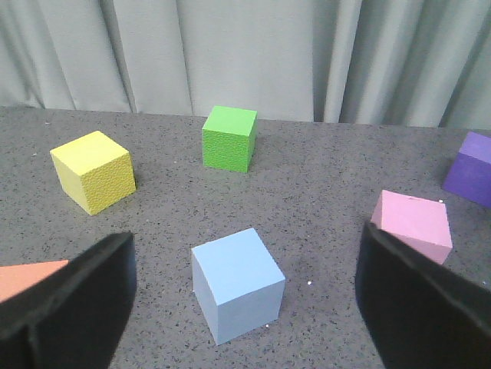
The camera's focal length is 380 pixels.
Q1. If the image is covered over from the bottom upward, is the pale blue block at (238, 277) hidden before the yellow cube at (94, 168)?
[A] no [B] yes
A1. B

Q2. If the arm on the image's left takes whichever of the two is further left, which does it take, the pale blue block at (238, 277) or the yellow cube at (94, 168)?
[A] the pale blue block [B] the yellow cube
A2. B

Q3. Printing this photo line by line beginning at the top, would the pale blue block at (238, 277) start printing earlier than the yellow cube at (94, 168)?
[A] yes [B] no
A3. B

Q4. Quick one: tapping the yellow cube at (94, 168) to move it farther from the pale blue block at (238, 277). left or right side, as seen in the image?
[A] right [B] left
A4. A

